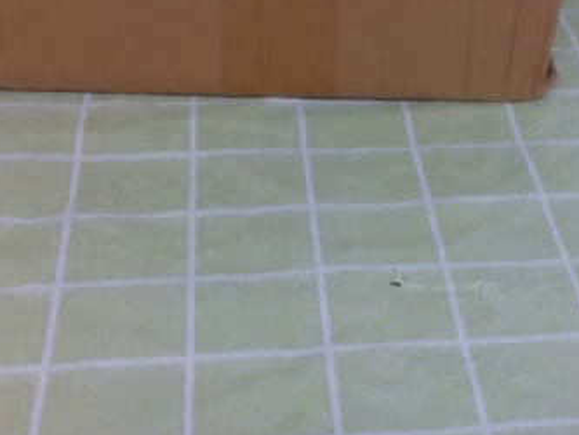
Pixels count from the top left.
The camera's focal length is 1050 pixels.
Operator: Determine whether the spot at pixel (218, 117) is positioned farther from the camera than the spot at pixel (489, 432).
Robot: yes
Operator: Which is nearer to us in this shot, the spot at pixel (527, 113) or the spot at pixel (65, 354)? Tell me briefly.
Robot: Pretty sure it's the spot at pixel (65, 354).
Operator: Looking at this photo, what's the depth of the spot at pixel (468, 16)? Tell me briefly.
Robot: About 46.9 centimeters.
Operator: Could you work out the distance between the spot at pixel (527, 113) and the spot at pixel (7, 110)? Tell me briefly.
Robot: Looks like 24.0 centimeters.
